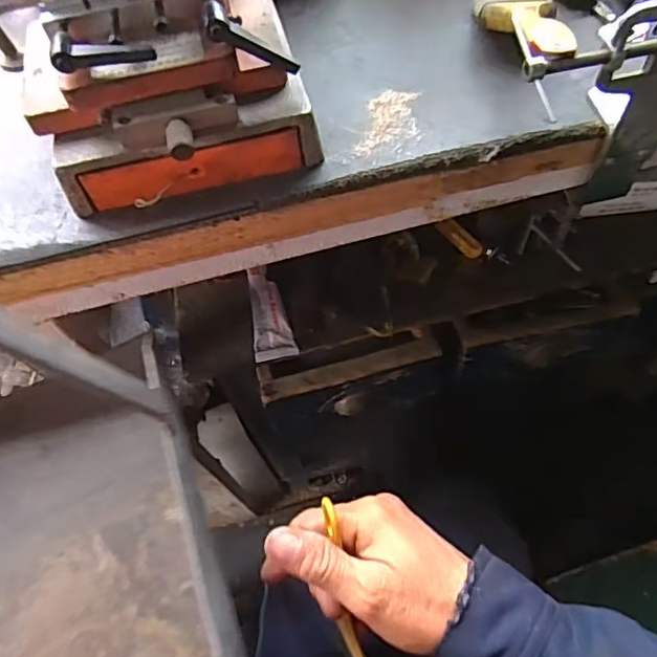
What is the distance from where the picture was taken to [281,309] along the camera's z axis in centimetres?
59.4

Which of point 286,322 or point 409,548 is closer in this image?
point 409,548

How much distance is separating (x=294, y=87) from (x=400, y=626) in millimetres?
309

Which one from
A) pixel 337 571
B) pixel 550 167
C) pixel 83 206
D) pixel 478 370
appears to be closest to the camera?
pixel 337 571

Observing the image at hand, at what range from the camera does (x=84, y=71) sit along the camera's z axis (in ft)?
1.076

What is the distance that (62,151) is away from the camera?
1.158 feet

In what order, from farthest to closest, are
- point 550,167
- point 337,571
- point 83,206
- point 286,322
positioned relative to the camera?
point 286,322 → point 550,167 → point 83,206 → point 337,571

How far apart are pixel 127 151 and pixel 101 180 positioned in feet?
0.085

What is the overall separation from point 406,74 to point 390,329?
0.792ft

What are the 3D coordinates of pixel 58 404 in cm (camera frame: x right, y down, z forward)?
(-19.3, 5.4, 43.9)

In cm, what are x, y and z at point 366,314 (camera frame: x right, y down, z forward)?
(3.8, -1.4, 60.9)

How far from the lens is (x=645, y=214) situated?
60.8cm

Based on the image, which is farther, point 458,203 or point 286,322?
point 286,322

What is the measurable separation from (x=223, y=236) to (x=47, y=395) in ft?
0.582

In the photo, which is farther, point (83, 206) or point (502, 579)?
point (83, 206)

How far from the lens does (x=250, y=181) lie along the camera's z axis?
38.6 cm

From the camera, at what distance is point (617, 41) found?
312mm

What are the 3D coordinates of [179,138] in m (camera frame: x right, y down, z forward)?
(-0.083, -0.106, 0.336)

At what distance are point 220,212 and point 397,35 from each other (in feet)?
0.684

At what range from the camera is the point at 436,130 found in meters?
0.394

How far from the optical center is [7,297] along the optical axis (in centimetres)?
39.0

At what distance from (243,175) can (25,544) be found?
0.916 feet

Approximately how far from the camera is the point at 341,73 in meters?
0.435
